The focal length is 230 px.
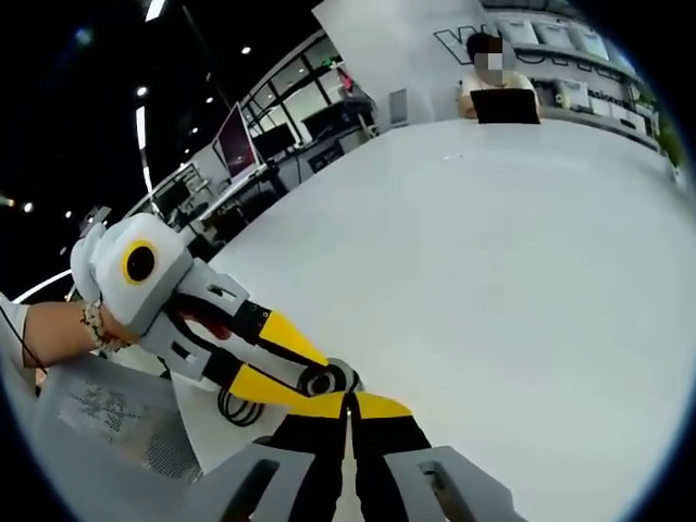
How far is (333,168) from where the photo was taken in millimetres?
662

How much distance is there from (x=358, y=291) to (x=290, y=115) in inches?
170.88

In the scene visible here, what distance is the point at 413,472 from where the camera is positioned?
43 mm

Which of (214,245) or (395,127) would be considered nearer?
(395,127)

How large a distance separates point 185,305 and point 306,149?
2.101 metres

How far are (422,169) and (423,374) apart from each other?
0.372 meters

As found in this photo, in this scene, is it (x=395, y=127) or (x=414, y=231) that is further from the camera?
(x=395, y=127)

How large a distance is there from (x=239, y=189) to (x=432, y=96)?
7.096ft

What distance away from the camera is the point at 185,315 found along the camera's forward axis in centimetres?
15.9

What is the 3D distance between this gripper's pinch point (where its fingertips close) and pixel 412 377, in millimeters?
36

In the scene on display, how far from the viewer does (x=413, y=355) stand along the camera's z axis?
0.142 m

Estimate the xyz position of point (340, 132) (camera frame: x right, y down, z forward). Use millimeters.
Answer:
(-94, -1507, 2009)

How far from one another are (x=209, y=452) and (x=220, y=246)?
3.802 m

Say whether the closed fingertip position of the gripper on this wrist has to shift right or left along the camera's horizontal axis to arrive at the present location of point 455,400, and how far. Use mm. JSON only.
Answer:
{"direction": "right", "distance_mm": 56}

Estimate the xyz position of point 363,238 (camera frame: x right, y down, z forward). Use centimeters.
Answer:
(1.6, -4.8, 27.1)

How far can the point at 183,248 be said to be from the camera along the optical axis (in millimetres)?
133

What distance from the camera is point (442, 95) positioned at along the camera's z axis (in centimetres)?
157.6

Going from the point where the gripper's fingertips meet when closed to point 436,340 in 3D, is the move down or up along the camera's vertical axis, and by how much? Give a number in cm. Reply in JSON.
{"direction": "up", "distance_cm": 2.0}

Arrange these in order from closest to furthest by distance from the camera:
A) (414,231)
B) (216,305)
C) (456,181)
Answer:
(216,305) < (414,231) < (456,181)

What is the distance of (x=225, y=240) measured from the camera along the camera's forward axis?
10.978 feet

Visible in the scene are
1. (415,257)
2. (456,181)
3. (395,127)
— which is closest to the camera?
(415,257)

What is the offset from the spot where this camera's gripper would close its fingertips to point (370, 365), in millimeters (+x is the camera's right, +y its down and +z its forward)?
(10, -2, 24)

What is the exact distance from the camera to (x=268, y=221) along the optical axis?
513mm

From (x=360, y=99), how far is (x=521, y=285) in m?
2.530

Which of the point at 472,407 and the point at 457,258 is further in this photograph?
the point at 457,258

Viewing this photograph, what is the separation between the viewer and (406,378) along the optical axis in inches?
5.21

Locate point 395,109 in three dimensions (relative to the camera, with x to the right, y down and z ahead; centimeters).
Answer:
(44.0, -165.3, 175.9)
